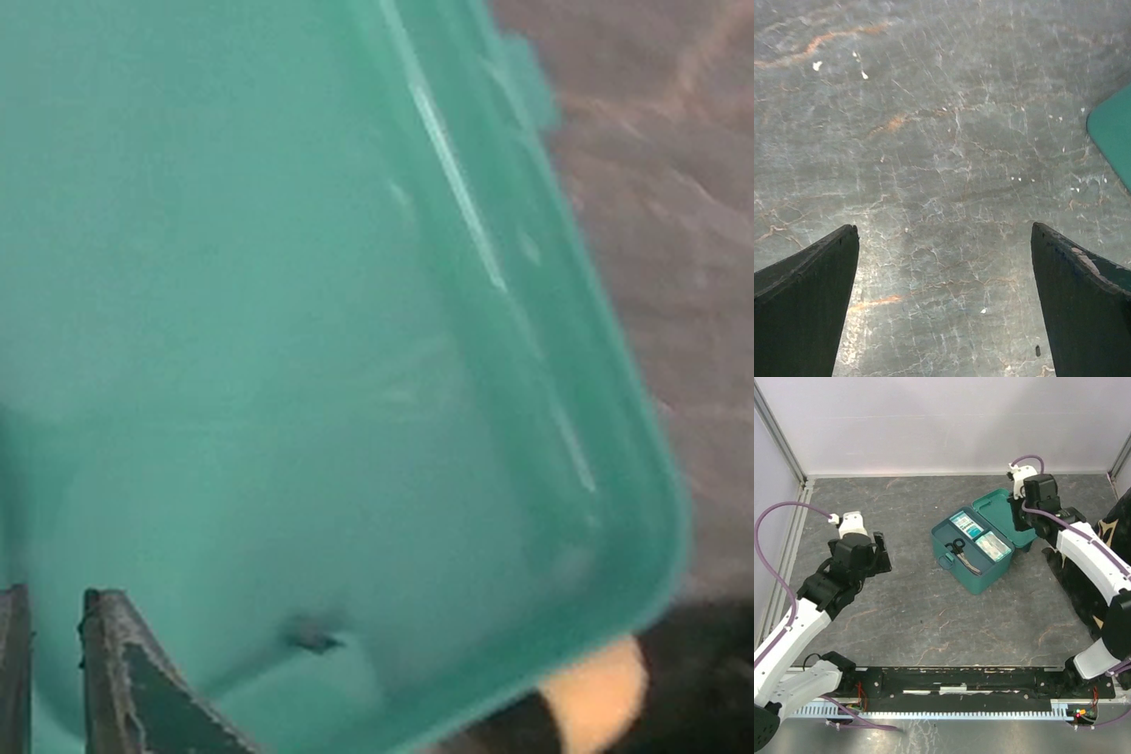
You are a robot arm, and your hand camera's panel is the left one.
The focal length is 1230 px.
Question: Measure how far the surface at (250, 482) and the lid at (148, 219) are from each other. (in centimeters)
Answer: 5.9 centimeters

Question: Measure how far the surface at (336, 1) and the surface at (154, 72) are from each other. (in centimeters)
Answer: 4.5 centimeters

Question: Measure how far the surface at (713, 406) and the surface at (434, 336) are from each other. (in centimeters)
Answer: 11.9 centimeters

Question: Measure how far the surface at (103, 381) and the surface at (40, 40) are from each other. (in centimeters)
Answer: 7.1 centimeters

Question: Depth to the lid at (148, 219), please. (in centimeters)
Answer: 25.5 centimeters

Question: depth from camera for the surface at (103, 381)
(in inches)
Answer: 9.7 inches

